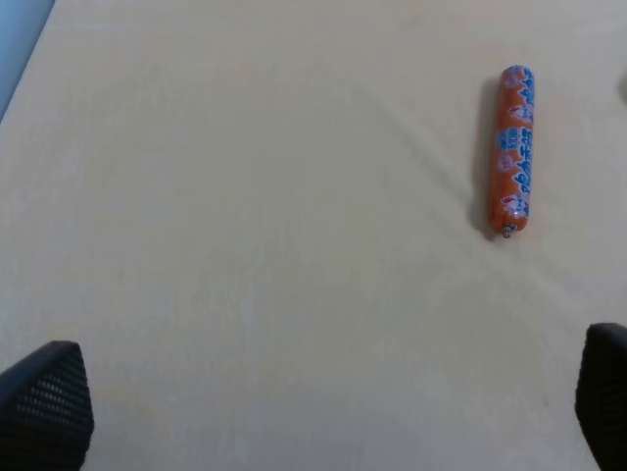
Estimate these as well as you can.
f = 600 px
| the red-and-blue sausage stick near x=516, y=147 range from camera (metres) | 0.44 |
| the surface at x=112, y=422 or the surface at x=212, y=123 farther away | surface at x=212, y=123 |
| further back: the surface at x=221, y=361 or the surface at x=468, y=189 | surface at x=468, y=189 |
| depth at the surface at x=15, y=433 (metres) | 0.09 |
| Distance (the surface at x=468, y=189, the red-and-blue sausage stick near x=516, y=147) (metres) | 0.04 |
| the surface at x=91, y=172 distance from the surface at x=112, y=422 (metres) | 0.19 |
